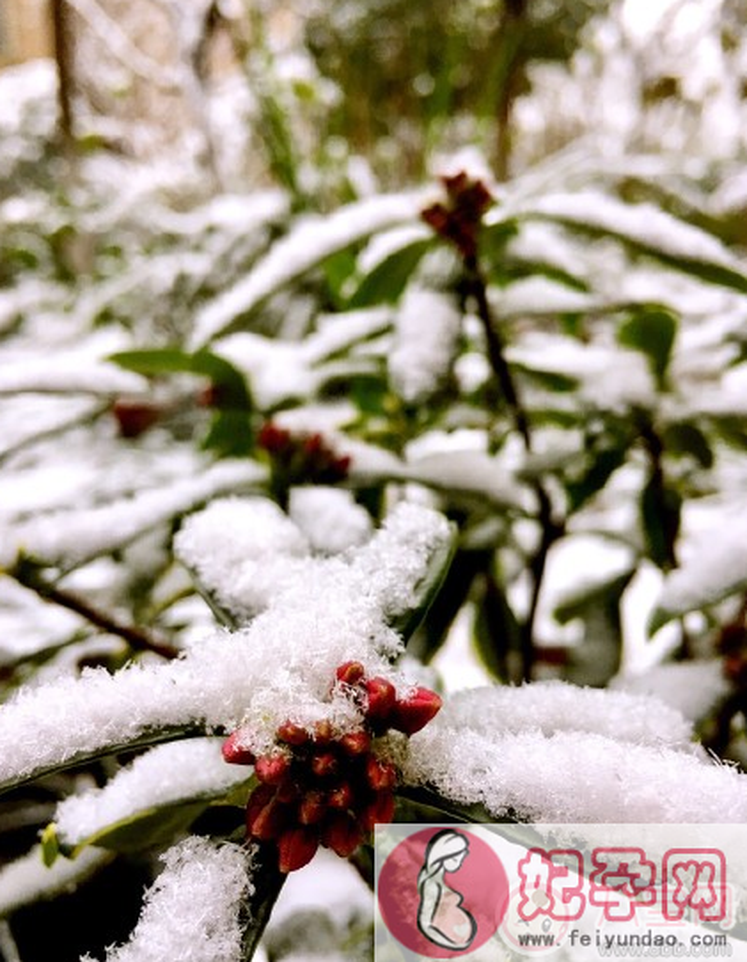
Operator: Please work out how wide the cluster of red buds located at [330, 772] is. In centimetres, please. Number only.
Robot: 2.3
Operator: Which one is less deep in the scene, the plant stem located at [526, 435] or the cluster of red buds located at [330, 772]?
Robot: cluster of red buds
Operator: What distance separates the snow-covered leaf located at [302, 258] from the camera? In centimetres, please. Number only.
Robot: 33.7
